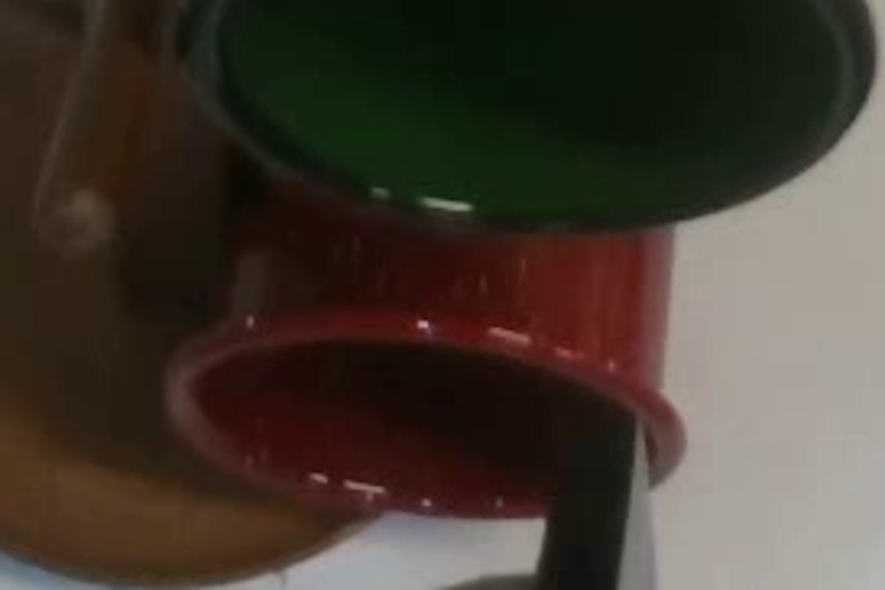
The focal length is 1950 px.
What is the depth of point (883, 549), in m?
0.480
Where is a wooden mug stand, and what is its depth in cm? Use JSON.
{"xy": [47, 225], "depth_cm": 23.0}
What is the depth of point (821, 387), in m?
0.493
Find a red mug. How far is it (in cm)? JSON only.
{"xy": [384, 403], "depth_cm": 42.4}
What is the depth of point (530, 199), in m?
0.291
